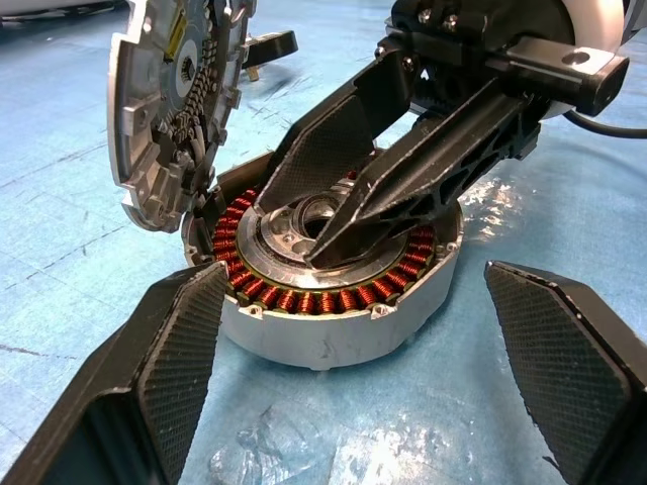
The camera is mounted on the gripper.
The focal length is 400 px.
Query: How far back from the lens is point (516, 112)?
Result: roughly 0.109 m
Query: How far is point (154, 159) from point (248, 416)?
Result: roughly 0.074 m
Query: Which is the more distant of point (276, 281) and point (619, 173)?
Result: point (619, 173)
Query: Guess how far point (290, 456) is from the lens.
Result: roughly 0.105 m
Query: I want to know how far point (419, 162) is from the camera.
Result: roughly 0.105 m
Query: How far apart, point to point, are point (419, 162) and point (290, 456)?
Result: roughly 0.085 m
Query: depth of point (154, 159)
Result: roughly 0.093 m
